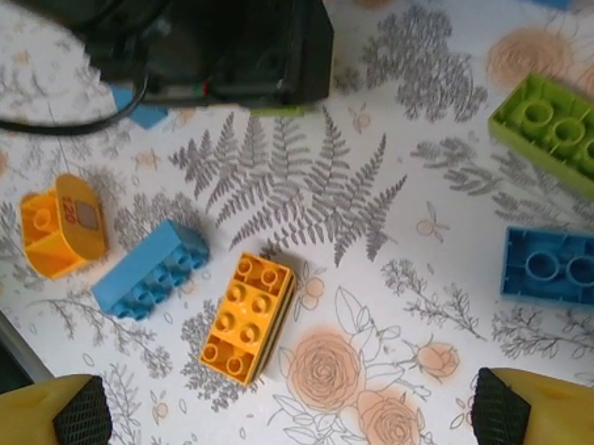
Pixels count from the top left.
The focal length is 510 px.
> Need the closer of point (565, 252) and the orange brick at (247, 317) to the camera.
point (565, 252)
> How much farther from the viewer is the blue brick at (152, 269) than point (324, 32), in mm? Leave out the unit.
39
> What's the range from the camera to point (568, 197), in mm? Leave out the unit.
246
